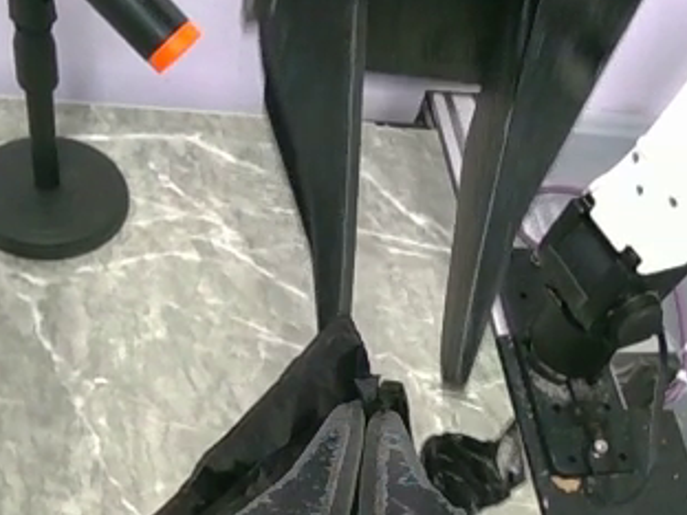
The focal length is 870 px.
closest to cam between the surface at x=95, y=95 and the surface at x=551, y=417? the surface at x=551, y=417
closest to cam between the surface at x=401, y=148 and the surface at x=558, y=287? the surface at x=558, y=287
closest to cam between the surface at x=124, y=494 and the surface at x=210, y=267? the surface at x=124, y=494
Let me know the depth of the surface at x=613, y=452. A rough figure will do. 583mm
